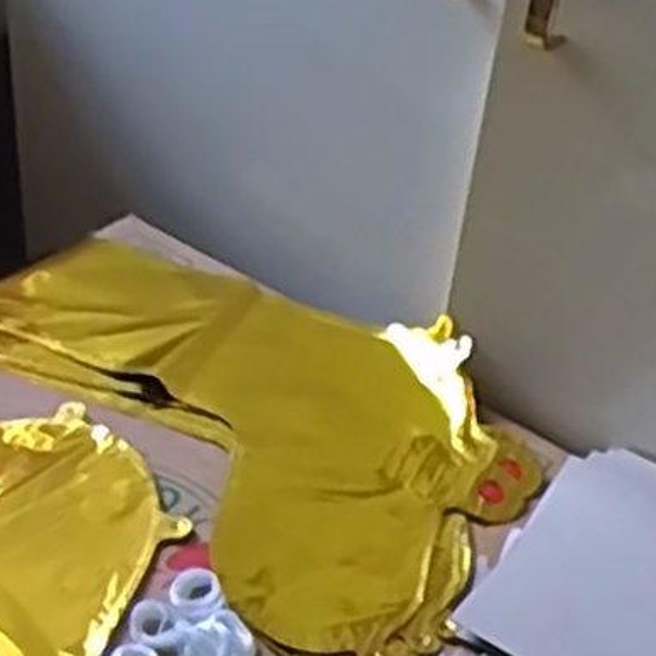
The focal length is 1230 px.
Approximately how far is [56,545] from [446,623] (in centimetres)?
20.6

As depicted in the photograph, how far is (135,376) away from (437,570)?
231 millimetres

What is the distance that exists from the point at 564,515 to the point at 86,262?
0.377 meters

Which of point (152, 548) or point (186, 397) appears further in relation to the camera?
point (186, 397)

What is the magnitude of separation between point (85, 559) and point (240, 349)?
0.209 m

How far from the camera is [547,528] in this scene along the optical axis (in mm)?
678

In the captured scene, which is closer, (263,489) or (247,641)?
(247,641)

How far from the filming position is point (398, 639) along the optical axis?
2.003ft

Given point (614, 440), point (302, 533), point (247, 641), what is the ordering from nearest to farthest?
point (247, 641), point (302, 533), point (614, 440)

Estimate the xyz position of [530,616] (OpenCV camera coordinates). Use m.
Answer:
(0.102, 0.146, 0.622)

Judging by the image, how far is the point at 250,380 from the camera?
768mm

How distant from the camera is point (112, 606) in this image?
23.63 inches

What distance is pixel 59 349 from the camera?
784mm

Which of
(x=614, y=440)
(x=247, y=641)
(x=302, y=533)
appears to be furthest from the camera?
(x=614, y=440)

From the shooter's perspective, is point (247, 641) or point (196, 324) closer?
point (247, 641)

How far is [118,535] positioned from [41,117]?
613 mm

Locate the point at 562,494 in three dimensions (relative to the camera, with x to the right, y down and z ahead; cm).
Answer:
(13.3, 9.5, 70.4)

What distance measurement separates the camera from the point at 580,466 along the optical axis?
0.727 meters

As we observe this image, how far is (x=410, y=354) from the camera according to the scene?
0.777m

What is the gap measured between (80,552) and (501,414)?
0.920 feet

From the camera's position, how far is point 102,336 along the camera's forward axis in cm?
79.0

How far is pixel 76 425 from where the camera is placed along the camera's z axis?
0.706 meters

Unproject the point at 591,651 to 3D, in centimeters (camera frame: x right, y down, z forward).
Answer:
(13.0, 16.0, 60.9)
